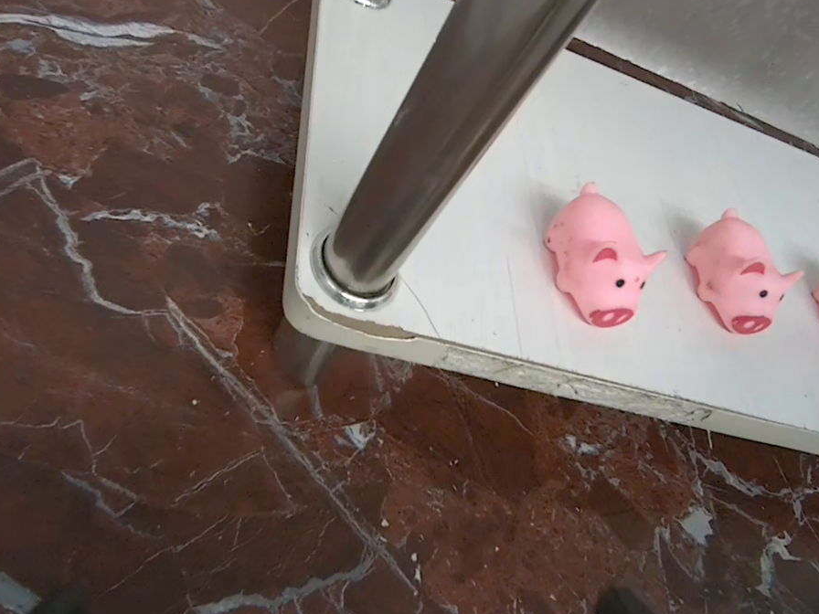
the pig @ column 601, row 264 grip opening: 41 mm
